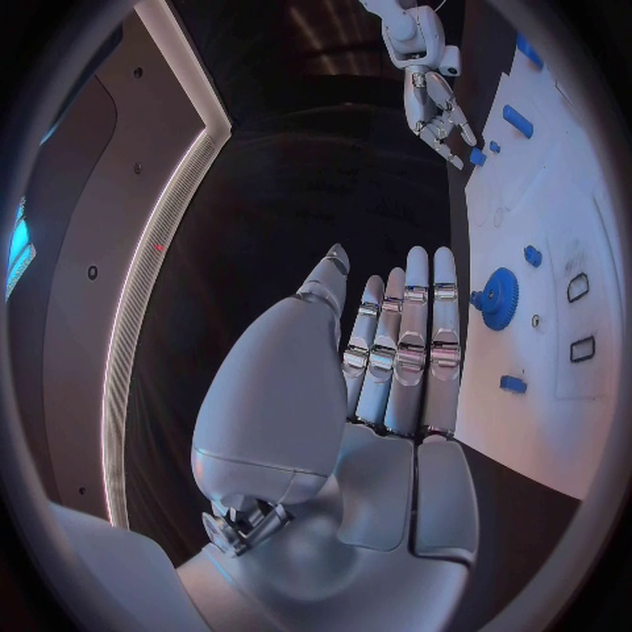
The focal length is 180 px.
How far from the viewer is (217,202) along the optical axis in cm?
87.8

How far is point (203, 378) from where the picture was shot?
61.7 cm

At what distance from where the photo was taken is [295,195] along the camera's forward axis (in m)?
0.744

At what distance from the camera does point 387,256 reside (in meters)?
0.579

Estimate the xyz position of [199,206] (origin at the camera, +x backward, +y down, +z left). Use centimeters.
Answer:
(-92.5, -58.3, 78.7)

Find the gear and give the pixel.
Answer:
(495,299)

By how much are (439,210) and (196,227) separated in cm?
124.6

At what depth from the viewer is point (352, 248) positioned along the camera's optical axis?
0.615 meters

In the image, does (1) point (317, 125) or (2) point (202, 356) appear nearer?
(2) point (202, 356)

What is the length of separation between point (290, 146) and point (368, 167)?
19.79 inches

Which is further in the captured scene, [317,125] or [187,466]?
[317,125]

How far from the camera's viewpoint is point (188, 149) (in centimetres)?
90.2

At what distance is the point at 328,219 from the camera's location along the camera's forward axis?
0.670m

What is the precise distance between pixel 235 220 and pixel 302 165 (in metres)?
0.411

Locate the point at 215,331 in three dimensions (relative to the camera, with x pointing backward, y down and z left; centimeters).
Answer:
(-65.7, 4.4, 42.8)

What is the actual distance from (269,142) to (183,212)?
700 mm

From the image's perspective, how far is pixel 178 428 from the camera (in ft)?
1.924
